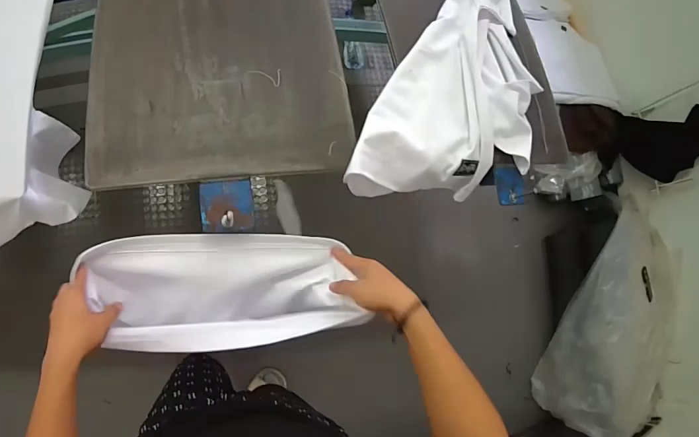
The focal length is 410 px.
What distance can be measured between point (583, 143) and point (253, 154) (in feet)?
6.257

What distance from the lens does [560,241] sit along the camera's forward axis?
1766 mm

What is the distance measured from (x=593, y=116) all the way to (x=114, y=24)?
2095mm

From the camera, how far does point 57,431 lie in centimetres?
29.5

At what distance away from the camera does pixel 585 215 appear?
175.9cm

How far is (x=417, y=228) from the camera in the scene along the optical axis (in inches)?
74.16

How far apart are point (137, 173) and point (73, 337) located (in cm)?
24.6

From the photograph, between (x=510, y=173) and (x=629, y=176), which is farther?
(x=629, y=176)

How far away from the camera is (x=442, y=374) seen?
0.432 metres

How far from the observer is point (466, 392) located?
41.6 centimetres

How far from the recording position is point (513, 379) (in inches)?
65.52

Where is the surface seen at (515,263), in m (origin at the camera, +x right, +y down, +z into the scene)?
(0.770, 0.200, 1.753)

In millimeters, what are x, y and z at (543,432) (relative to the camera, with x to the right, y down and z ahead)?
(895, 915, 1467)

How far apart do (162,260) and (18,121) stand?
0.316 m

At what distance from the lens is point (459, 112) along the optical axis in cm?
68.2

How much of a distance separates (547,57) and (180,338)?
6.785 feet

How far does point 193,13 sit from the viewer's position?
0.569m

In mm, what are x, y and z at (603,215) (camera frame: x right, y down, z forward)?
(1240, -16, 1683)

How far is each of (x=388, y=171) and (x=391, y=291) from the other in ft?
0.683
